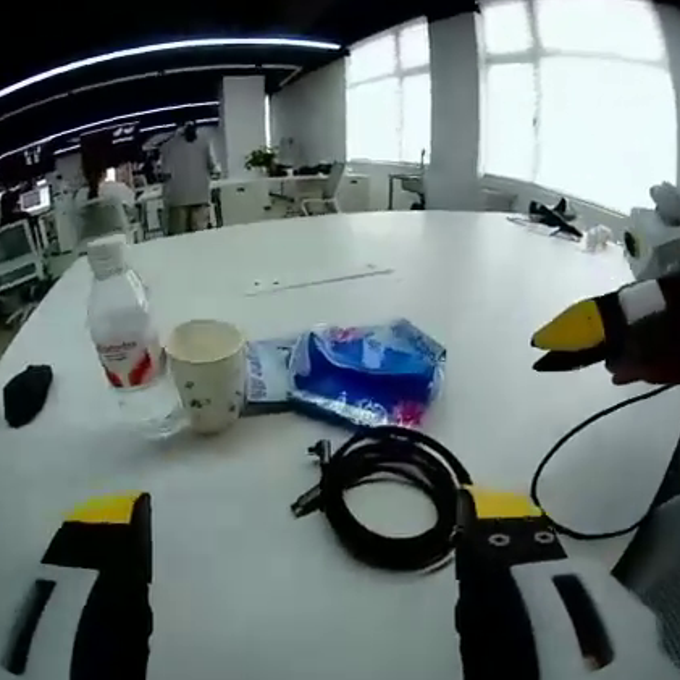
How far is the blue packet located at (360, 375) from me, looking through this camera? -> That's 30.2 cm.
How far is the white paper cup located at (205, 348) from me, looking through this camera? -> That's 28.9 cm.
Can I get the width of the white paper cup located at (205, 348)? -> I'd put it at 5.8 cm.
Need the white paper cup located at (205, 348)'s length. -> close to 9.8 cm
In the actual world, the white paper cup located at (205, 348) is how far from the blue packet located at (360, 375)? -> About 13.9 cm, straight-line.
